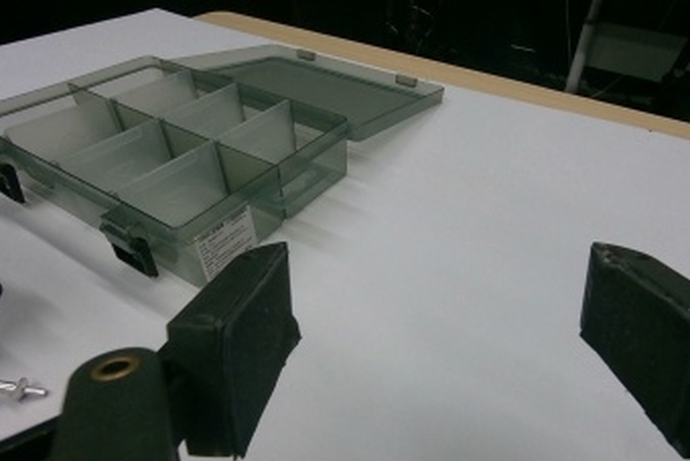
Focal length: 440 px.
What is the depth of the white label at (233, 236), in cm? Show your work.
True size ≈ 3.3 cm
Opposite edges: (201, 261), (253, 222)
Size in the image = √((253 - 201)² + (261 - 222)²) = 65 px
Distance from the camera = focal length × true size / size in the image = 440 × 3.3 / 65 = 22.3 cm
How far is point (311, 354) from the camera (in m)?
0.196
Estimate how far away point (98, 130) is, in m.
0.286
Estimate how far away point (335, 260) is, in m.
0.240
